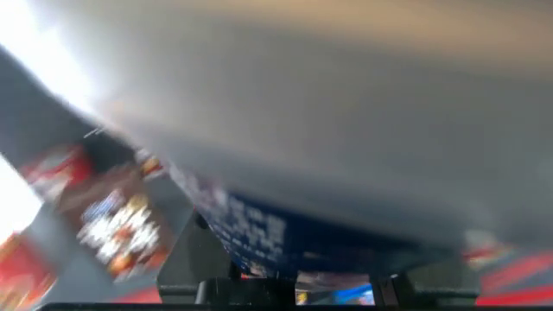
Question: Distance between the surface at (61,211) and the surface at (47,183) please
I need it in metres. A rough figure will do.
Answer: 0.21 metres

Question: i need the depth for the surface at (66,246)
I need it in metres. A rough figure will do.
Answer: 0.42 metres

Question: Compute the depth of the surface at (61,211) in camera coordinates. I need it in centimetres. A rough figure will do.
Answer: 30 centimetres

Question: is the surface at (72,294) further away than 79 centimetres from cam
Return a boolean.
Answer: false

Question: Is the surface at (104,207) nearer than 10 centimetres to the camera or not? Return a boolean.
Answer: false

